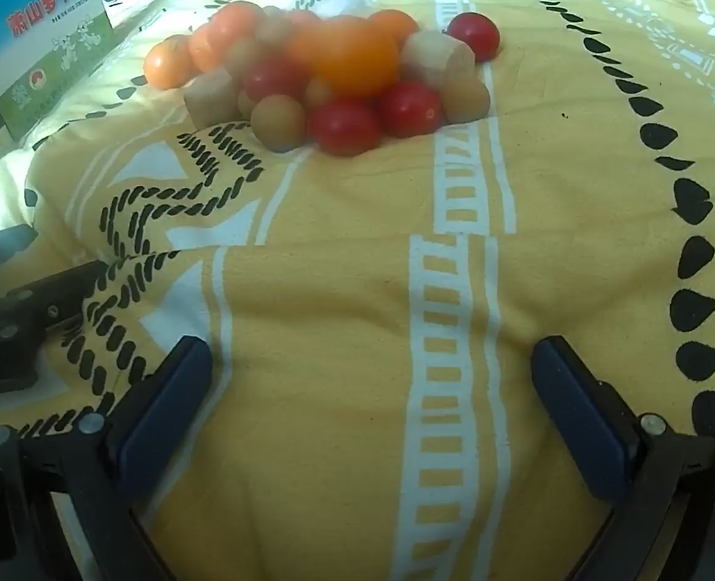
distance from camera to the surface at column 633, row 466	5.7 centimeters.
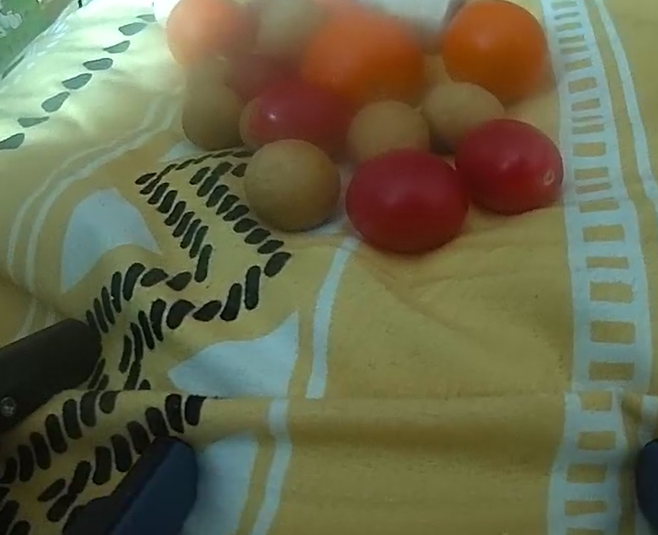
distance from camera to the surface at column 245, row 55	19.1 centimeters.
